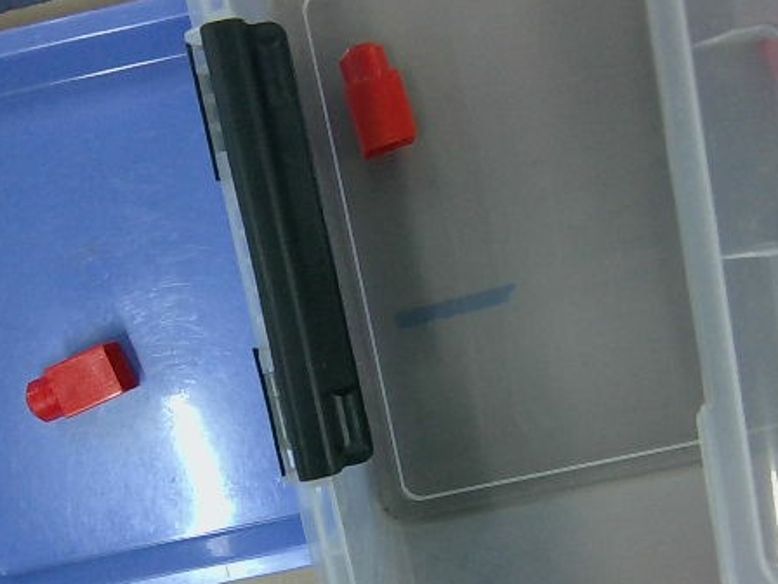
What is the longest dimension of the red block near <98, 374> (centimeters)? Round it. Tell me briefly.
I'd put the red block near <98, 374> at 6 centimeters.
How wide do my fingers need to spread to hold the red block near <98, 374> (centimeters)? Round it. Tell me briefly.
Around 3 centimeters, I'd say.
